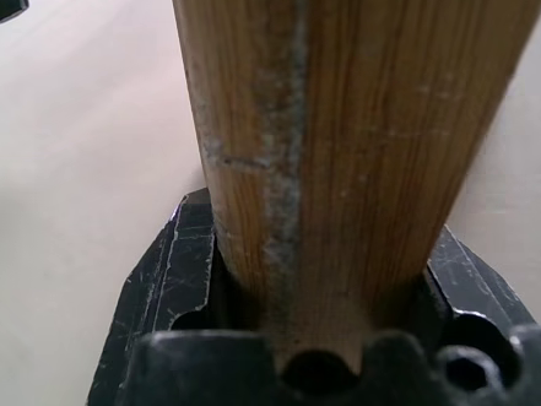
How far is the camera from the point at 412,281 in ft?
0.233

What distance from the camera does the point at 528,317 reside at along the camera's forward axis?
0.209 feet

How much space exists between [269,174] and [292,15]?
22 mm

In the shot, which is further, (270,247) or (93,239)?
(93,239)

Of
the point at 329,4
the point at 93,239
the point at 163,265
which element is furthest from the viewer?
the point at 93,239

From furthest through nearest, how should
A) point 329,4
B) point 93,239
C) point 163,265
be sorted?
point 93,239 > point 163,265 > point 329,4

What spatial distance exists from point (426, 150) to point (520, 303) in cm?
2.6

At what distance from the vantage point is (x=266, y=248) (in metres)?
0.063

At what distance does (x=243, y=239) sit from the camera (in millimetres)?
63

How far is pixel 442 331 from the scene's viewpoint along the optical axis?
65 millimetres

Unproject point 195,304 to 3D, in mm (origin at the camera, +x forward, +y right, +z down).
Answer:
(63, -10, 13)

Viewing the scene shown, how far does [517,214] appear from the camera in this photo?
0.122 metres

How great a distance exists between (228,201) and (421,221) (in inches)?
0.97

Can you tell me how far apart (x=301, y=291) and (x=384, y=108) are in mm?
27

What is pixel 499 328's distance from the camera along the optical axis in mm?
61

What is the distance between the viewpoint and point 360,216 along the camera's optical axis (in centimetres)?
6.1

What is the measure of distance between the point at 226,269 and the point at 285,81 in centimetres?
3.0

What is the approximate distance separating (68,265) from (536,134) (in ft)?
0.540

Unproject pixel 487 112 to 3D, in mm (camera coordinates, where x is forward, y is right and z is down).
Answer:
(62, 28, -12)

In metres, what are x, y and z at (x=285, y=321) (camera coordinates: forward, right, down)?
(0.072, 0.002, 0.018)

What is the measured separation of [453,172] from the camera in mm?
61

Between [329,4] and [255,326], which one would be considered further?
[255,326]

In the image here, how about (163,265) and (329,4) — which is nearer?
(329,4)
